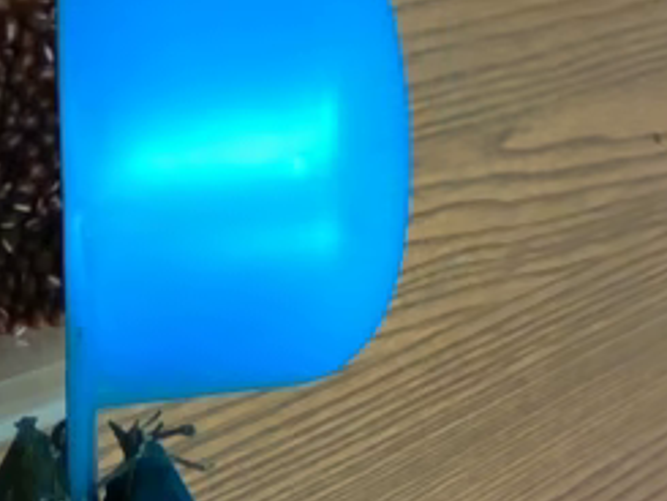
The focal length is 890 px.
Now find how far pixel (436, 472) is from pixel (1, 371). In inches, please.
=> approx. 9.0 inches
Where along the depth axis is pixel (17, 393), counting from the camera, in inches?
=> approx. 7.8 inches
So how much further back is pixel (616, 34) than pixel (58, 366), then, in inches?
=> approx. 9.8 inches
